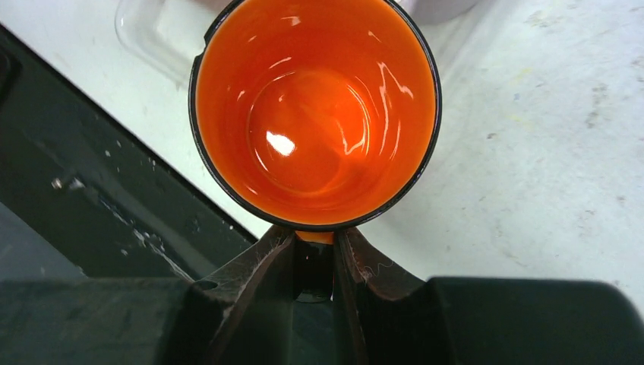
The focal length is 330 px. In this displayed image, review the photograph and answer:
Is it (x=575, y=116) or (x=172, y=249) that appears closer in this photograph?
(x=575, y=116)

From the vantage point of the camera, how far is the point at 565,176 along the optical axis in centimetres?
22.9

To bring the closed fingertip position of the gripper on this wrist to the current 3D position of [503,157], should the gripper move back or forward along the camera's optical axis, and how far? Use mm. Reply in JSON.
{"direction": "forward", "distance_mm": 85}

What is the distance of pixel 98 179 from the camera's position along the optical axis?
289 mm

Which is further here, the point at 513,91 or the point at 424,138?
the point at 513,91

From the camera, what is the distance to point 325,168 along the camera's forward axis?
0.149 metres

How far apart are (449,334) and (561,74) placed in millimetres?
259

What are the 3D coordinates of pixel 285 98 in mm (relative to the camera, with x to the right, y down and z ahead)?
(-15, -37, 146)

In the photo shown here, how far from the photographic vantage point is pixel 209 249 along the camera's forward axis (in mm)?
279

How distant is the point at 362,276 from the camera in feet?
0.260

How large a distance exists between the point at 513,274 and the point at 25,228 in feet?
1.411

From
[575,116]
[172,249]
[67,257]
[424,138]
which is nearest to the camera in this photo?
[424,138]

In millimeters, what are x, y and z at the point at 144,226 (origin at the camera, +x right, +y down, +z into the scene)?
(-153, 39, 287)

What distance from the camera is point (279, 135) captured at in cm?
14.7

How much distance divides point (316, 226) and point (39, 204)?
1.062 ft

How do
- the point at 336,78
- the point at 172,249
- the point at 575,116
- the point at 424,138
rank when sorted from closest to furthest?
the point at 424,138 < the point at 336,78 < the point at 575,116 < the point at 172,249

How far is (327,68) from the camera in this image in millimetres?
143

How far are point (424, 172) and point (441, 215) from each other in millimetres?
35

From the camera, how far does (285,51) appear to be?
0.134m

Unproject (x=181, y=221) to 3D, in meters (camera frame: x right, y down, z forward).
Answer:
(-0.118, 0.034, 0.281)

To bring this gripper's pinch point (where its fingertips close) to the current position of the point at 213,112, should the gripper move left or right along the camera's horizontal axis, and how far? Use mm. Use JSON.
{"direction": "left", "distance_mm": 36}

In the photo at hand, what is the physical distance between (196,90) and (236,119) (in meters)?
0.028

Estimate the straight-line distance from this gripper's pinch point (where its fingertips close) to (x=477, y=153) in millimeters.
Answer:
151

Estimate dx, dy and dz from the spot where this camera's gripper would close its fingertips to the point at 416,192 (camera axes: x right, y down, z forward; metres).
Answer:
(0.076, -0.011, 0.099)

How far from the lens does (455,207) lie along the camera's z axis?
24.5 centimetres

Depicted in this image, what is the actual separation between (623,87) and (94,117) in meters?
0.404

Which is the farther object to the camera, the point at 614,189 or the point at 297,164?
the point at 614,189
